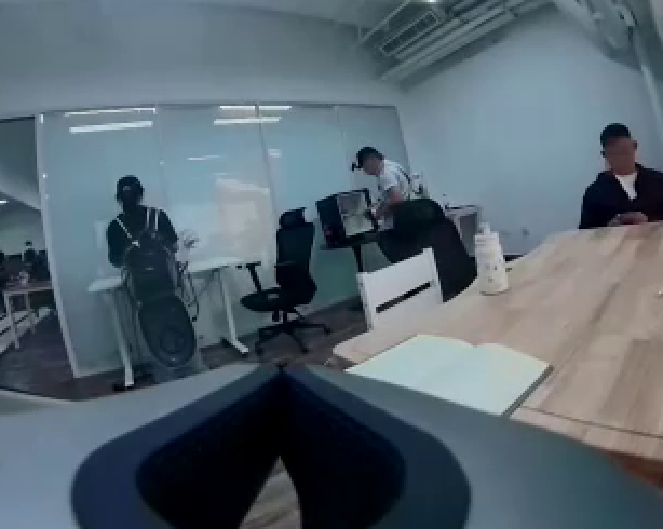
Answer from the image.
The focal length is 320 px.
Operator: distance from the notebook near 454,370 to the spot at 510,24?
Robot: 3.96 metres
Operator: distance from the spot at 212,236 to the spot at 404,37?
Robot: 3.26 metres
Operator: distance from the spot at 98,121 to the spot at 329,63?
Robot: 2.70 metres
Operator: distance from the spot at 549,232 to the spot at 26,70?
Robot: 5.41 metres
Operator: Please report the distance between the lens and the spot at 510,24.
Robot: 2.79 metres
